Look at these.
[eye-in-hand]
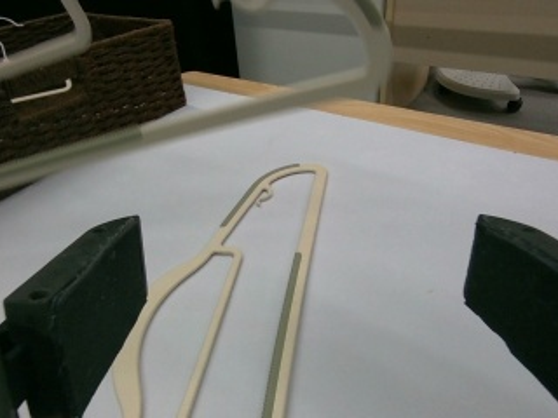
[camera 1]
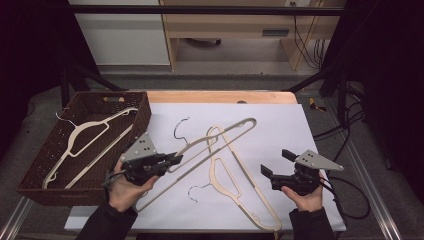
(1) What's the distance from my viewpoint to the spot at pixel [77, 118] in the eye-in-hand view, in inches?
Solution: 17.6
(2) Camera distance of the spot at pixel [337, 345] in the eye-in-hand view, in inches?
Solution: 9.5
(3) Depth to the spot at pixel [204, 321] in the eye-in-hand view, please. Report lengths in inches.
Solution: 10.4
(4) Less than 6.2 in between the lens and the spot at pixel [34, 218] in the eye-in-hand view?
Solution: No.
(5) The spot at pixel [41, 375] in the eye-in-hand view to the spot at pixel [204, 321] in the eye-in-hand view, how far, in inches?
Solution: 8.2
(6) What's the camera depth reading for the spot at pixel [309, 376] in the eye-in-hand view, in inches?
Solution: 9.0
